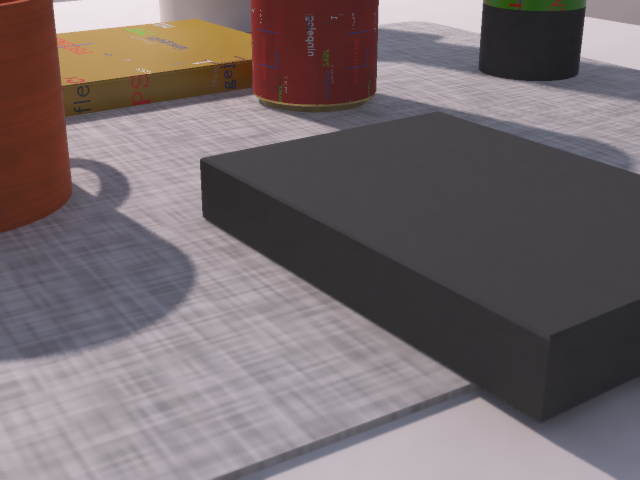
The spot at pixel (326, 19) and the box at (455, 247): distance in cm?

22.9

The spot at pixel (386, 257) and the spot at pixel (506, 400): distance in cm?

5.1

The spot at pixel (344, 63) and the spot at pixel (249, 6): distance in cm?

22.9

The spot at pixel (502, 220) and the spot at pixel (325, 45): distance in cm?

21.2

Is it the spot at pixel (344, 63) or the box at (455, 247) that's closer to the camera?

box at (455, 247)

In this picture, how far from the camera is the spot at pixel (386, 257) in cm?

24.9

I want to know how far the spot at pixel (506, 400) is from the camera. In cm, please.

22.2

